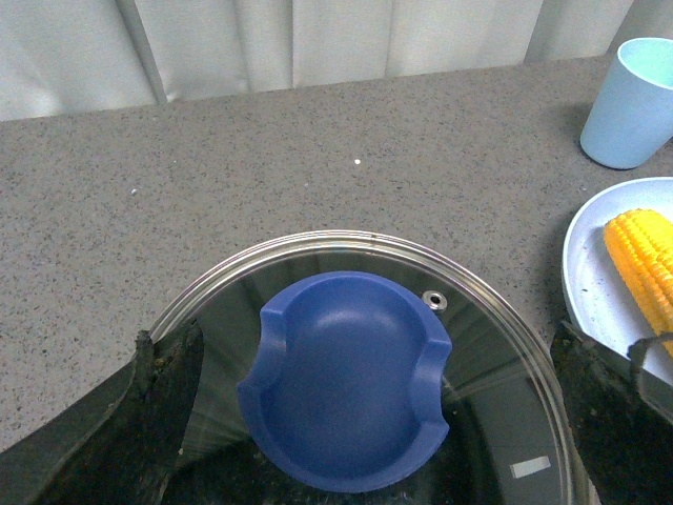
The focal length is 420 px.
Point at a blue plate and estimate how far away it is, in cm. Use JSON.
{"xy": [340, 402], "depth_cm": 10.9}
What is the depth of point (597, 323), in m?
0.266
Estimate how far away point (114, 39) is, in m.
0.346
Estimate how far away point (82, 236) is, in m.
0.304
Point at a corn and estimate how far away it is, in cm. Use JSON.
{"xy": [638, 236], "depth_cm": 26.2}
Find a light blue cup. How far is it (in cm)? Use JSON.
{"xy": [629, 123], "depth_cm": 32.8}
